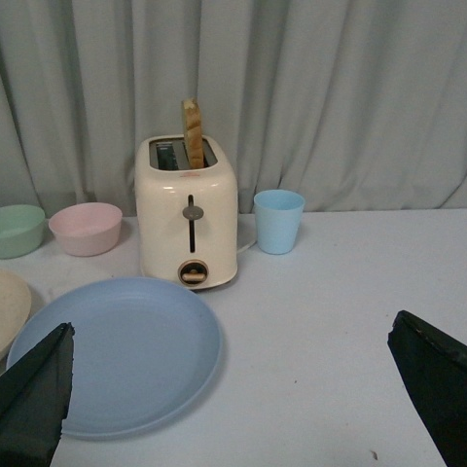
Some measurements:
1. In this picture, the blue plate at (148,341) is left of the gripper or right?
Left
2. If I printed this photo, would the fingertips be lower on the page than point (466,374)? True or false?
False
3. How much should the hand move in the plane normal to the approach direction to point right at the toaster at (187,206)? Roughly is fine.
1 centimetre left, 13 centimetres down
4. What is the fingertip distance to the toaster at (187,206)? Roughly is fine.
Approximately 36 centimetres
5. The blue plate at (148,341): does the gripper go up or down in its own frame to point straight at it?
Down
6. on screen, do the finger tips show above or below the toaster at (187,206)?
Below
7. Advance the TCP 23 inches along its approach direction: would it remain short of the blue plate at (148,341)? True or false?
False
